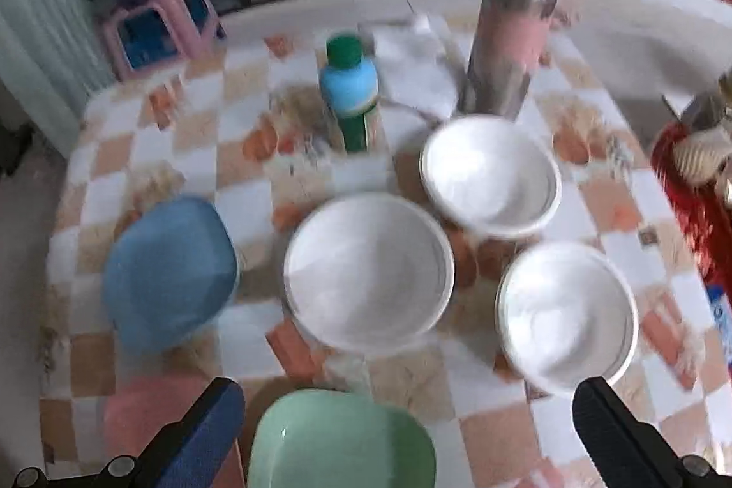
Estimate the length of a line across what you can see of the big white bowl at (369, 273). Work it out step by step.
Actual size ~ 13.1 cm
Edges: (284, 273), (454, 273)
Size in pixels = 454 - 284 = 170 px
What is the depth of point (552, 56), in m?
0.463
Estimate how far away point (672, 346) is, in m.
0.322
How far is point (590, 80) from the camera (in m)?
0.448
